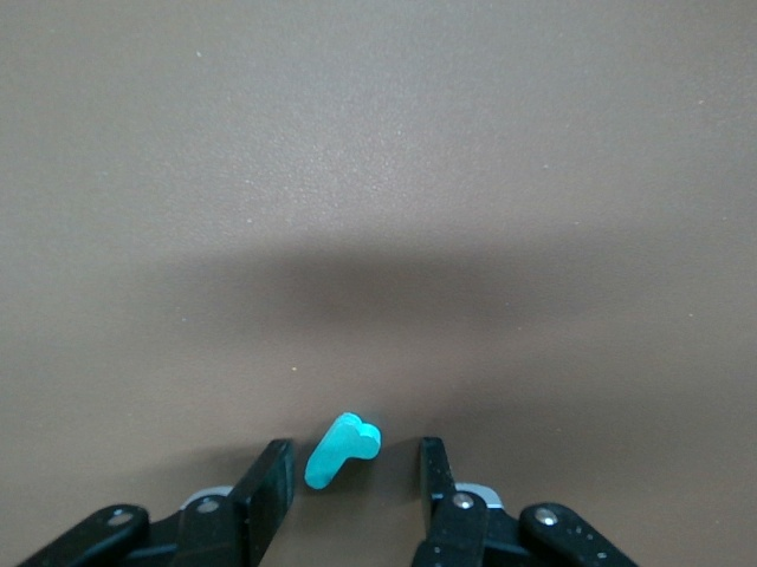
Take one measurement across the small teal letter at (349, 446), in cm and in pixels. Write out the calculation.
Physical size ≈ 2.6 cm
Edge pixels: (319, 489), (367, 422)
Size in pixels = √((367 - 319)² + (489 - 422)²) = 82 px
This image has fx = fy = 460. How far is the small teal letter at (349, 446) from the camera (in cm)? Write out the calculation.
Distance = focal length · physical size / size in pixels = 460 · 2.6 / 82 = 14.6 cm
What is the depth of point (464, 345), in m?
0.150
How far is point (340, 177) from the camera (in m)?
0.141
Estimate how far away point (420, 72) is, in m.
0.137
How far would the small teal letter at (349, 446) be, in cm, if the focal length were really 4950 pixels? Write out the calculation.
Distance = focal length · physical size / size in pixels = 4950 · 2.6 / 82 = 157.0 cm
